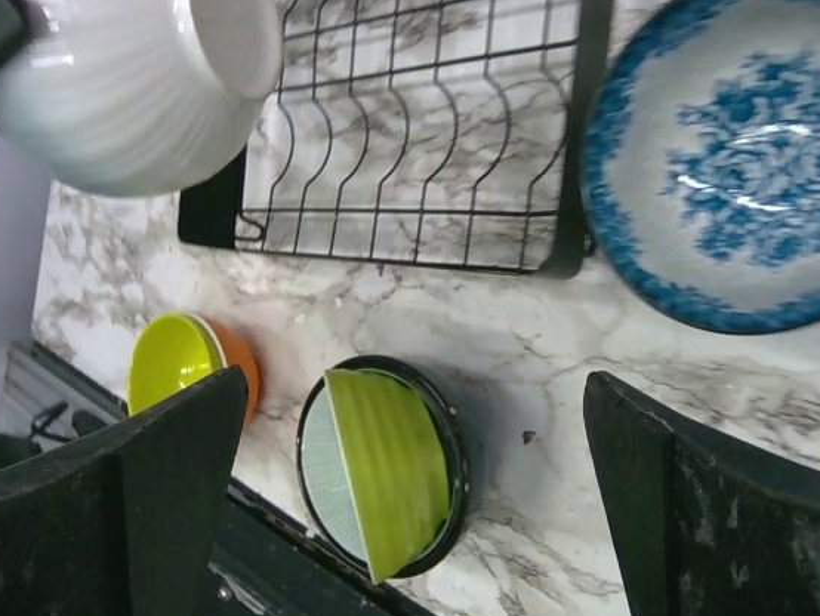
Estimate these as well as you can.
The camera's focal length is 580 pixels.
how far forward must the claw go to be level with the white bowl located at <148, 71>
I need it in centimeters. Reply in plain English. The axial distance from the jaws to the white bowl located at <148, 71> is 9.0 cm.
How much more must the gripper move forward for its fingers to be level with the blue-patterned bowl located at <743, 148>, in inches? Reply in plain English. To be level with the blue-patterned bowl located at <743, 148>, the gripper must still advance 4.5 in.
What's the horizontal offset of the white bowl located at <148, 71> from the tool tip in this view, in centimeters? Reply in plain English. Compared with the fingertips, the white bowl located at <148, 71> sits off to the side by 8.2 cm to the left.
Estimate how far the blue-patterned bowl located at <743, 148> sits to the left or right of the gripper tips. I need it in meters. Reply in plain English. Relative to the jaws, the side-to-side position of the blue-patterned bowl located at <743, 148> is 0.130 m to the right.
